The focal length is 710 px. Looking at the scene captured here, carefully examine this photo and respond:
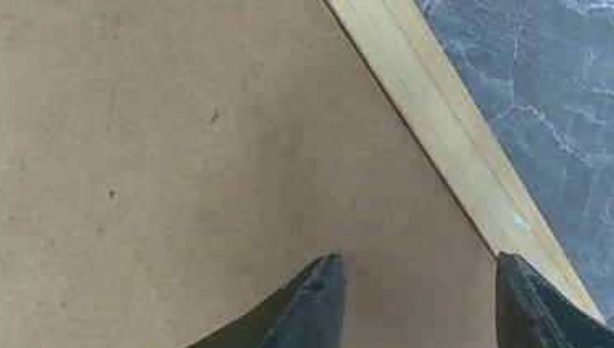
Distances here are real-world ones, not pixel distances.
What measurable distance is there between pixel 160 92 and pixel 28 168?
27 millimetres

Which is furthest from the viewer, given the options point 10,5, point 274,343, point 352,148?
point 352,148

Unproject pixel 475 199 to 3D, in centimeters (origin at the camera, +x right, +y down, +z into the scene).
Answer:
(3.9, 0.6, 16.0)

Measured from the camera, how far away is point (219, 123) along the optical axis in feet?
0.470

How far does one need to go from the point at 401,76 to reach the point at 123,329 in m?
0.076

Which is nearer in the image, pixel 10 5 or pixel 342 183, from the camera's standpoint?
pixel 10 5

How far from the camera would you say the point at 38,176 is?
137 millimetres

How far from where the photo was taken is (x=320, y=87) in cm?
14.8

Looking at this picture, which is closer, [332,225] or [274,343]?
[274,343]

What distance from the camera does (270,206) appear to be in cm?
14.9

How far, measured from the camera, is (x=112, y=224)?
0.464 ft

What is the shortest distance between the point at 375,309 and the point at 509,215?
0.127ft

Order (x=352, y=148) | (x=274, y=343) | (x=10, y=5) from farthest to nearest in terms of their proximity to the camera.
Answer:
(x=352, y=148)
(x=10, y=5)
(x=274, y=343)

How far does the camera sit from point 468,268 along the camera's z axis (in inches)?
6.47

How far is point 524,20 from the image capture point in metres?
0.172

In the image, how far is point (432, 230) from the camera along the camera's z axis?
6.30 inches

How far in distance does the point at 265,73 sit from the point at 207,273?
1.65 inches

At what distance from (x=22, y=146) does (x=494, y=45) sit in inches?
4.19

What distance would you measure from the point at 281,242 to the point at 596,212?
0.093 meters

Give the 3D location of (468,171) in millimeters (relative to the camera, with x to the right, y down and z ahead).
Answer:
(37, -1, 159)

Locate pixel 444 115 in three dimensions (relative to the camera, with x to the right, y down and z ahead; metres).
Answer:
(0.031, -0.013, 0.155)

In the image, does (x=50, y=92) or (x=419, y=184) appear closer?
(x=50, y=92)

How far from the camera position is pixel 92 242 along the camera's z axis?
14.1 centimetres
